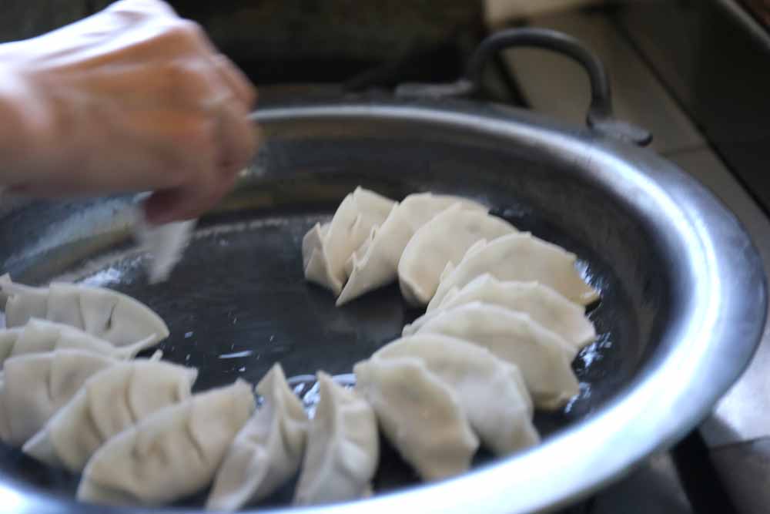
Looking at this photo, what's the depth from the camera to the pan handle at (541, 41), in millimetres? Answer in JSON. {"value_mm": 824}
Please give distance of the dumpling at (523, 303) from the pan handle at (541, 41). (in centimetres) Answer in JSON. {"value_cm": 19.6}
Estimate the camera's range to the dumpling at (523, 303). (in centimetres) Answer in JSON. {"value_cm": 70.3}
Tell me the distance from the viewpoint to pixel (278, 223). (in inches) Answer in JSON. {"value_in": 32.5}
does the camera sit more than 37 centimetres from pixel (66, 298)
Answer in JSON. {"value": true}
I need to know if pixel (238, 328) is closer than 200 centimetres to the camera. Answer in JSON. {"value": true}
